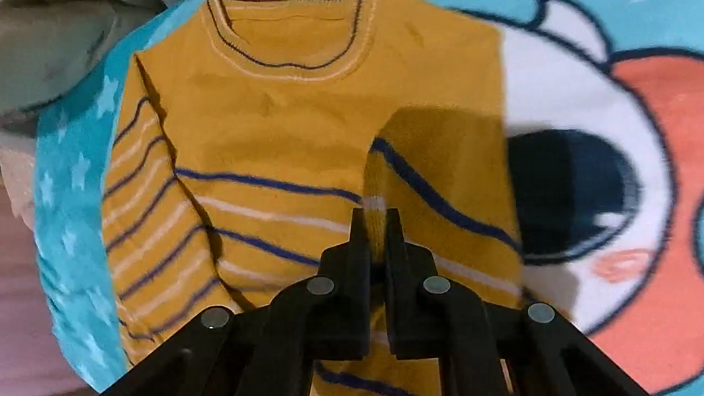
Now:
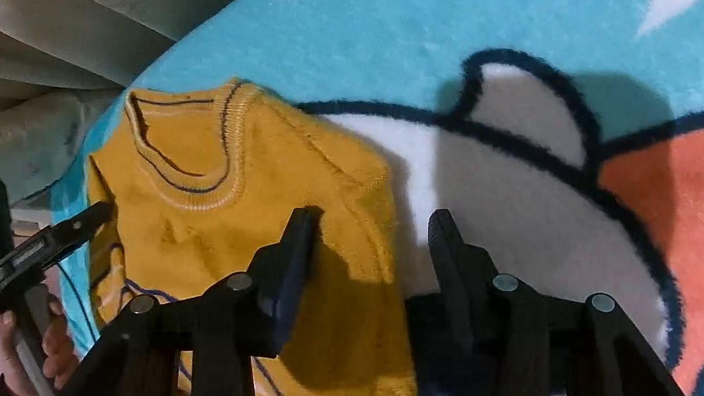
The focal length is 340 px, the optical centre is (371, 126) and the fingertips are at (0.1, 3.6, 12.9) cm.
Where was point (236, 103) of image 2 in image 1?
out of view
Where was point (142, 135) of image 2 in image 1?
[228, 25]
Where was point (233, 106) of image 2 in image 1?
out of view
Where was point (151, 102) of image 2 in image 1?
out of view
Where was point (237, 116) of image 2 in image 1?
[372, 4]
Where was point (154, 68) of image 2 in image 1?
out of view
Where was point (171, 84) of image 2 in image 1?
out of view
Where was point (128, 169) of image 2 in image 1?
[196, 60]
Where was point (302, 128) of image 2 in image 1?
[437, 17]
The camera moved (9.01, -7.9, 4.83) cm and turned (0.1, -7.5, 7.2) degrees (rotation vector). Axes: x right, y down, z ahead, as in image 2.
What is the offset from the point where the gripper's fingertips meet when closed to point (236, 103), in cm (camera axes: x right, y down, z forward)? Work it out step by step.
Same point in image 1: out of view, so can't triangulate
Estimated depth ≈ 15.3 cm
Right of the camera ≈ -6.4 cm
Down from the camera ≈ -1.1 cm
Offset = (right, down, depth) − fingertips = (-6.4, -1.1, 15.3) − (0.1, 3.6, 12.9) = (-6.5, -4.7, 2.4) cm
Would the fingertips close on that exact spot? no
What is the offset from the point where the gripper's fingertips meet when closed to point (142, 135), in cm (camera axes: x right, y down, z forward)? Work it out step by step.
Same point in image 1: (228, 25)
Lens distortion: too large to triangulate
Estimated depth ≈ 19.7 cm
Right of the camera ≈ -15.9 cm
Down from the camera ≈ 0.6 cm
Offset = (right, down, depth) − fingertips = (-15.9, 0.6, 19.7) − (0.1, 3.6, 12.9) = (-16.0, -3.0, 6.8) cm
Would the fingertips close on that exact spot? no
